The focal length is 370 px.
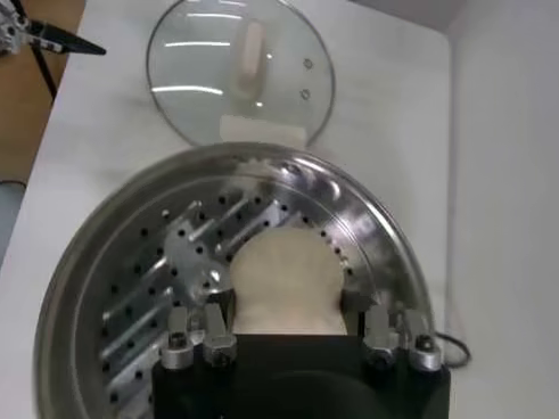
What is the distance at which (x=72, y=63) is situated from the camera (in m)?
0.50

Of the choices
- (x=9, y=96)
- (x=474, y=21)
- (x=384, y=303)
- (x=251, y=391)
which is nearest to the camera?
(x=251, y=391)

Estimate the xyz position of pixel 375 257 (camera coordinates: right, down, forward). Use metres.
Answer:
(0.084, 0.043, 0.332)

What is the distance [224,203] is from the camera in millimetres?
359

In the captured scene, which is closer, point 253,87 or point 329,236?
point 329,236

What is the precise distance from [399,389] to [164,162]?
0.716ft

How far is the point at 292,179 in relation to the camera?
338 millimetres

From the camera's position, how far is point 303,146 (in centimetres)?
33.7

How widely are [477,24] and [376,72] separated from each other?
19.0cm

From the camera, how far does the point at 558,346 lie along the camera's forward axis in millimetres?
395

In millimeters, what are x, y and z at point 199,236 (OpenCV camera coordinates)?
(-74, 25, 344)

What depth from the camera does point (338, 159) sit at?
56.2 cm

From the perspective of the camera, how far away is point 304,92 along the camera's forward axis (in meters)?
0.56

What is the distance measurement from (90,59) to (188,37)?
5.53 inches

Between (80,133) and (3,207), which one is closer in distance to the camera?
(80,133)

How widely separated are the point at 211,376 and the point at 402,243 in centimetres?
22.0

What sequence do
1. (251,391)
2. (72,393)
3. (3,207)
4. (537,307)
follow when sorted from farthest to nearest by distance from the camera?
(3,207) → (537,307) → (72,393) → (251,391)

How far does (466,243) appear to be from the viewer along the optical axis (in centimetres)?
55.6

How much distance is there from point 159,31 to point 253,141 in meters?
0.34

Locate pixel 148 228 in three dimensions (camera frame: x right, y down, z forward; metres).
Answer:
(-0.118, 0.017, 0.334)

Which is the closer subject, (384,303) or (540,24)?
(384,303)

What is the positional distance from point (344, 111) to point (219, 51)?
0.21 metres

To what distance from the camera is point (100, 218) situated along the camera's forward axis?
26.0cm
